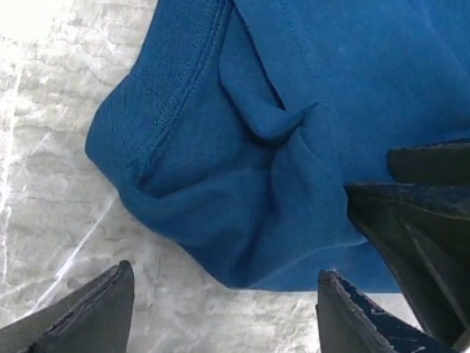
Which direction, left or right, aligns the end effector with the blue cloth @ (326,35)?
right
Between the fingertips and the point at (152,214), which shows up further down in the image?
the fingertips
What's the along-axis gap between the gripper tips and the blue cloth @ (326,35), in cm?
11.6 centimetres
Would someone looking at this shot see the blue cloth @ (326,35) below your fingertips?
no
